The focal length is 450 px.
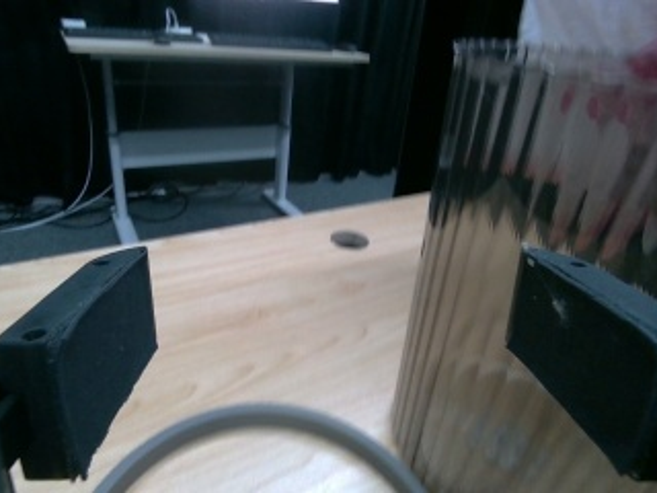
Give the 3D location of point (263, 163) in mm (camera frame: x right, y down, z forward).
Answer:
(-334, -424, 2258)

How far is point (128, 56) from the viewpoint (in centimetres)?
123.1

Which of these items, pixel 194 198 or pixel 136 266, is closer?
pixel 136 266

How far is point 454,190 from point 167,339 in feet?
0.908

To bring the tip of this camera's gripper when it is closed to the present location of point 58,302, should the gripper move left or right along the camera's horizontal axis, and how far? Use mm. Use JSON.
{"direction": "left", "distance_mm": 42}

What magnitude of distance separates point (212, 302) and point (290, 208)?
1612 millimetres

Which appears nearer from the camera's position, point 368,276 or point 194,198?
point 368,276

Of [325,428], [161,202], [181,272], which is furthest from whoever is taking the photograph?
[161,202]

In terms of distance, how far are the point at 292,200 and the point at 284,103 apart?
473mm

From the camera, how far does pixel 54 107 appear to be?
1.656 metres

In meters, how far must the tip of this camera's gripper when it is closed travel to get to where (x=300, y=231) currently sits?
0.470

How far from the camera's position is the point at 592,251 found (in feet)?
0.541

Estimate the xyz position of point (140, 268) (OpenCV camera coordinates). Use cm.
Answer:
(-3.7, 0.4, 8.4)

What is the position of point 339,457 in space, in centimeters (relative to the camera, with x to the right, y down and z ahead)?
(0.7, 14.2, 30.2)

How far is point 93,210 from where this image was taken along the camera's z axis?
70.92 inches

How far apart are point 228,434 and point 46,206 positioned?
1.876 metres

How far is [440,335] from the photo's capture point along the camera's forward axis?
0.242 metres

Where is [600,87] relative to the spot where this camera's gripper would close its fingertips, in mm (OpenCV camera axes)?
(88, -59, 38)

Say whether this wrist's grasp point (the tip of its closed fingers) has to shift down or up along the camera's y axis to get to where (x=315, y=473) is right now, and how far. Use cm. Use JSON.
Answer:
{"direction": "down", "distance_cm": 14.0}

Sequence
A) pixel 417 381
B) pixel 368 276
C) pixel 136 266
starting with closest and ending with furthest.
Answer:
pixel 136 266
pixel 417 381
pixel 368 276

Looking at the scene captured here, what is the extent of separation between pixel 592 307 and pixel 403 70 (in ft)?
8.121

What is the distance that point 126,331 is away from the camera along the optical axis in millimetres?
78

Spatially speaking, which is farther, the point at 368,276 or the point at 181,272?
the point at 368,276

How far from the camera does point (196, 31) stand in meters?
1.766

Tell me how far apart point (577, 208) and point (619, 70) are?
4.5cm

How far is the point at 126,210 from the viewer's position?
173.7 centimetres

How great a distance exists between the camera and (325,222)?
61.5cm
